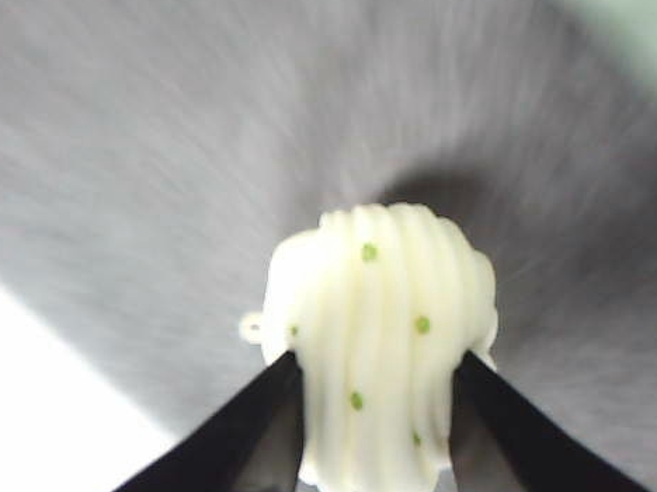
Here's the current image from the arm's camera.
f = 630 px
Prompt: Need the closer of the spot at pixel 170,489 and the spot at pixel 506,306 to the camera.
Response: spot at pixel 170,489

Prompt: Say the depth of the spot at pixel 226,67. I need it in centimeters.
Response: 16.1

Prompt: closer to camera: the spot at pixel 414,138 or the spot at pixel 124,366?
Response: spot at pixel 414,138

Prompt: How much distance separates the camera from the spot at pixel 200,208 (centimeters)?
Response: 17.1

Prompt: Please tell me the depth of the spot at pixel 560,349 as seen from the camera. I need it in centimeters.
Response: 16.7

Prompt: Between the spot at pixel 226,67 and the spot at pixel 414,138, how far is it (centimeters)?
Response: 5.1

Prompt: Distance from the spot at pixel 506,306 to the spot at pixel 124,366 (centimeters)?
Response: 10.7

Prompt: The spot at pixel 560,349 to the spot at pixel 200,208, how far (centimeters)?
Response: 10.3

